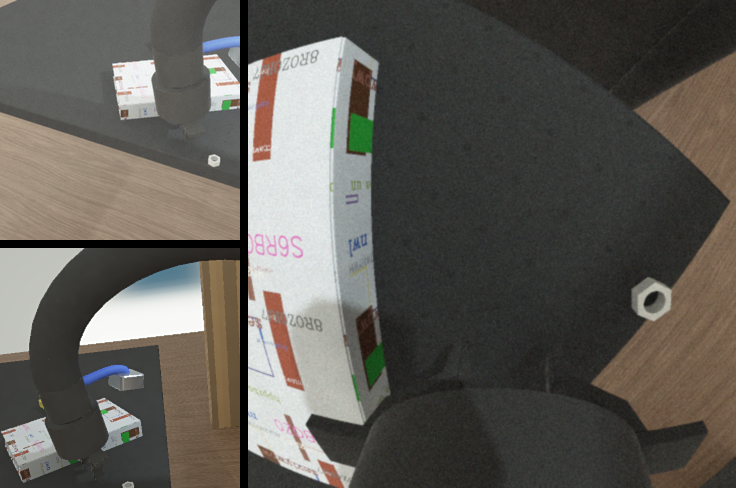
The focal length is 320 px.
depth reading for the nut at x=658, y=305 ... 127mm.
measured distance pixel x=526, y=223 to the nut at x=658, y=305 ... 71mm.
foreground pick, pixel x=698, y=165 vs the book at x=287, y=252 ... The book at x=287, y=252.
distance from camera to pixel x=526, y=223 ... 130mm.
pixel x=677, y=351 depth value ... 984mm.
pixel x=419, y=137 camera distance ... 127mm.
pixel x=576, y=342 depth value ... 139mm.
